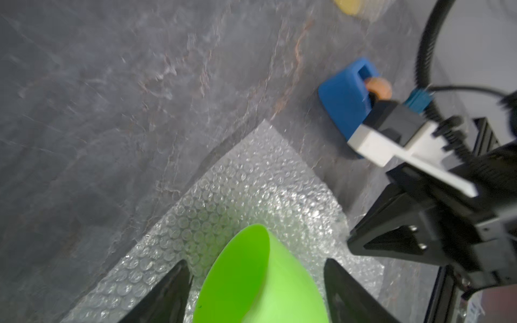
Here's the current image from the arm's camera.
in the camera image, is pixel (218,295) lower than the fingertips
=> yes
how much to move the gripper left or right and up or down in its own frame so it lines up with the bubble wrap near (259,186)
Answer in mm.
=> right: 3, down: 23
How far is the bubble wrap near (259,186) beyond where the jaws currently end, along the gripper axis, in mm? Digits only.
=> 103
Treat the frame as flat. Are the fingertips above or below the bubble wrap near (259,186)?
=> below
